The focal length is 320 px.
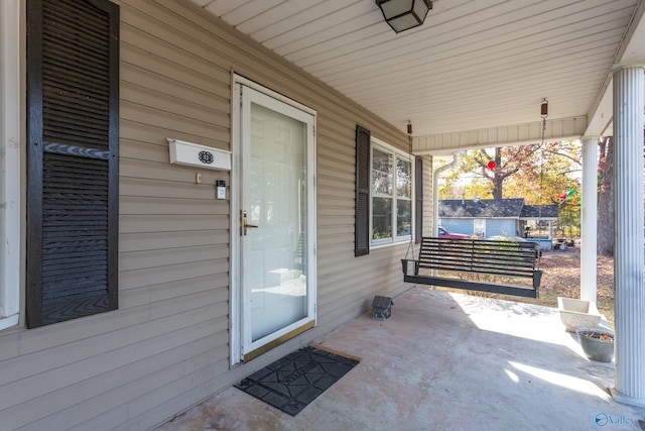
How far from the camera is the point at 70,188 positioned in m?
1.55

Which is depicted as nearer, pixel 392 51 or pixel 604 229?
pixel 392 51

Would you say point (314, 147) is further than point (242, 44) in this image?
Yes

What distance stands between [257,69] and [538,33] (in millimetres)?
2172

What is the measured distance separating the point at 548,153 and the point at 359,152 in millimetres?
12890

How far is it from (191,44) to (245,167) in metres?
0.88

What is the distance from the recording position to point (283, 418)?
2025 mm

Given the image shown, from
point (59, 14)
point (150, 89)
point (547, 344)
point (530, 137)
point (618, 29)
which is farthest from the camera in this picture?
point (530, 137)

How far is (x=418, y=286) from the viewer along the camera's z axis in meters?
5.90

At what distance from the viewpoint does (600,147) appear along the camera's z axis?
11.6m

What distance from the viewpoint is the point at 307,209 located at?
126 inches

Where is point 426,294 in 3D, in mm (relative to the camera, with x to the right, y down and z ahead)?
(1761, 1327, 5359)

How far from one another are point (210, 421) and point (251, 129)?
2.08 m

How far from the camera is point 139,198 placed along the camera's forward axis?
1.85m

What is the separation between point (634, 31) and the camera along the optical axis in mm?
2014

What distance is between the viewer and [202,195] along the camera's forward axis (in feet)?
7.16

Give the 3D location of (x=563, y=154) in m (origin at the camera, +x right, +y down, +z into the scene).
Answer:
(9.99, -2.50, 13.13)

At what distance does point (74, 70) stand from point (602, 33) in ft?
11.3

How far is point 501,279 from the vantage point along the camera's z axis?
6.64 meters

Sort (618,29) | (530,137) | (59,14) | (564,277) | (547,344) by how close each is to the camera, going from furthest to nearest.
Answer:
(564,277) → (530,137) → (547,344) → (618,29) → (59,14)

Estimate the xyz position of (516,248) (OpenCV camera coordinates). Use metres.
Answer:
(2.54, 0.43, 4.15)

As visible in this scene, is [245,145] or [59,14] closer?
[59,14]

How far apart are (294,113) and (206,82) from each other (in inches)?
38.1
